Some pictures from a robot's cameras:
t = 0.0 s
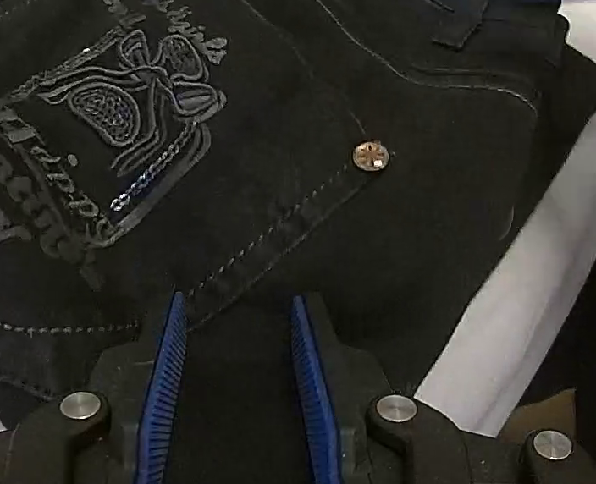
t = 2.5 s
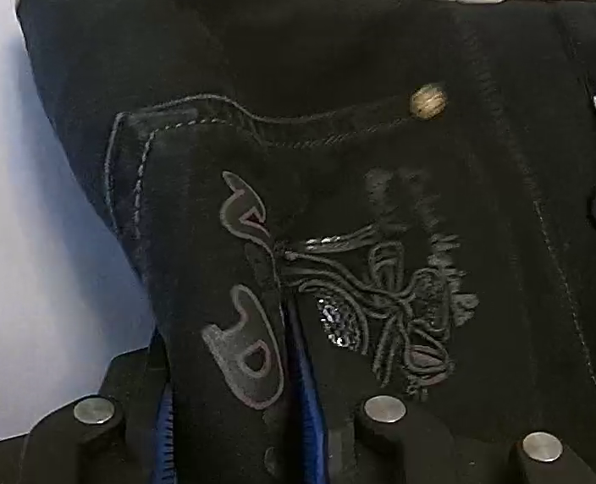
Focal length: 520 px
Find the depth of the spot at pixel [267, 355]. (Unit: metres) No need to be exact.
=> 0.10
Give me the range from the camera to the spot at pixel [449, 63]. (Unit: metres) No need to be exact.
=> 0.19
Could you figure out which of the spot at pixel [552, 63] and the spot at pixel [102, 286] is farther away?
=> spot at pixel [552, 63]
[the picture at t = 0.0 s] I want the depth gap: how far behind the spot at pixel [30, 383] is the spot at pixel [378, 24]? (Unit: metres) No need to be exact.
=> 0.07
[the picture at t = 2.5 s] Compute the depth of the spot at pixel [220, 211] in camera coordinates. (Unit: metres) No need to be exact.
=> 0.11
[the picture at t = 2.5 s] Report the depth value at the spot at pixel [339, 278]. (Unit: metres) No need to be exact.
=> 0.14
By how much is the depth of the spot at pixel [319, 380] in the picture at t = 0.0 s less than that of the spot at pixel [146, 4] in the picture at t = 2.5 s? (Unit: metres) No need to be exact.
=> 0.05
